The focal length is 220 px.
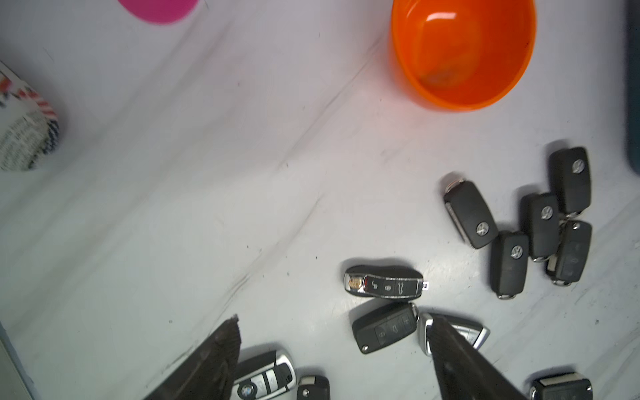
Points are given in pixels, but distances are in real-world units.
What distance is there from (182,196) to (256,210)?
66 millimetres

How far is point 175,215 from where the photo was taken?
204 mm

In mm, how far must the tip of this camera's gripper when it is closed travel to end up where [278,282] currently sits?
137

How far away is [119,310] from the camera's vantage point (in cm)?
20.6

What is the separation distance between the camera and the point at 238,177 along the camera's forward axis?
207 millimetres

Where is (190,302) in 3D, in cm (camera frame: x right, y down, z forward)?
(-13.2, 9.1, 21.3)

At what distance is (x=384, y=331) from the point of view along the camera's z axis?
0.221 meters

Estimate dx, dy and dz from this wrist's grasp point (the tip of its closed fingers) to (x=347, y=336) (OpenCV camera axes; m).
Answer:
(0.020, 0.083, 0.139)

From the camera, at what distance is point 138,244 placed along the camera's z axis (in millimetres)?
203

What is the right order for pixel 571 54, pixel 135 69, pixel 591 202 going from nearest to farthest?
1. pixel 135 69
2. pixel 571 54
3. pixel 591 202

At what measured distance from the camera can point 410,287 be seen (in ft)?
0.711

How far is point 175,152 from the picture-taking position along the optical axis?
0.199m

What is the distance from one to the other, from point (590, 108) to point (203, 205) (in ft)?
1.343

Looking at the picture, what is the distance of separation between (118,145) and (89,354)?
183 millimetres

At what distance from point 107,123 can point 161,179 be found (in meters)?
0.059

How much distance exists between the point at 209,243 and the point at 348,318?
154 millimetres

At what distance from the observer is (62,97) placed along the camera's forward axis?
0.185m

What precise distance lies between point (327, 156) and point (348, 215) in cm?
5.8

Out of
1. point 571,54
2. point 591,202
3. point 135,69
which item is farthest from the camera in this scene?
point 591,202

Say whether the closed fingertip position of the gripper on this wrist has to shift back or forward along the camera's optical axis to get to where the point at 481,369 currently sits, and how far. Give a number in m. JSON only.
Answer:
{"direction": "back", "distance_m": 0.030}

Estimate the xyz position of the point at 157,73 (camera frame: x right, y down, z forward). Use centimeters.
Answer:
(-14.6, -10.1, 19.1)

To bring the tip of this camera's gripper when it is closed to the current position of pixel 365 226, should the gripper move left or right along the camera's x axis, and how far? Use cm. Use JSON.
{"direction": "right", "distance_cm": 3.7}

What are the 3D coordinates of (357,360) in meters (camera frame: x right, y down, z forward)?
(0.030, 0.160, 0.238)

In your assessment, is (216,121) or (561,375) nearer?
(216,121)

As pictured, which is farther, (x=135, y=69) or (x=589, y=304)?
(x=589, y=304)

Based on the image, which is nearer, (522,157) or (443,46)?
(443,46)

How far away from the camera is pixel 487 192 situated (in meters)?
0.235
